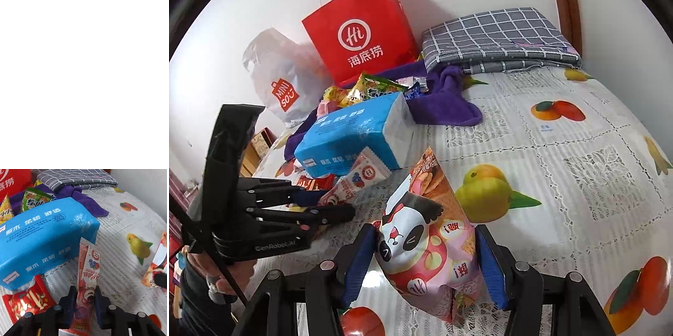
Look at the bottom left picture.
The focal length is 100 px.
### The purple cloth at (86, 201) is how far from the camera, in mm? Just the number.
187

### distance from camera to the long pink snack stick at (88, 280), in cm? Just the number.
10.3

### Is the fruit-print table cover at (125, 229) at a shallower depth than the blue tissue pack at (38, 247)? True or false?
false

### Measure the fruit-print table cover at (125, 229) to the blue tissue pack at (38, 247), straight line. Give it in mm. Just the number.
182

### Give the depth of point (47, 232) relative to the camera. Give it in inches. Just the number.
3.9

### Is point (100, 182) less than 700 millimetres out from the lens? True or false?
true

